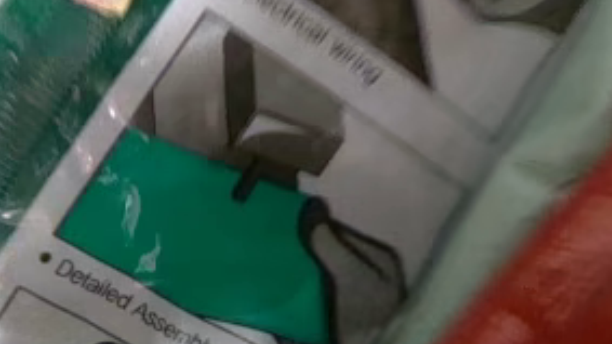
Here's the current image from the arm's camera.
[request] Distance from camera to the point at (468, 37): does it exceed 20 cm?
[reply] No.
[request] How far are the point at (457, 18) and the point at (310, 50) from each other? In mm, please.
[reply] It's about 24 mm.
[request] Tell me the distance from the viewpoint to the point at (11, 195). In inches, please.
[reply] The depth is 4.1 in.
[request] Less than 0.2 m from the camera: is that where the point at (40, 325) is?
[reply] Yes.
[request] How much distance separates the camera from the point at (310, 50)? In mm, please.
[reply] About 103 mm.
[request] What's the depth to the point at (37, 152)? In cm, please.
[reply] The depth is 10.3 cm.
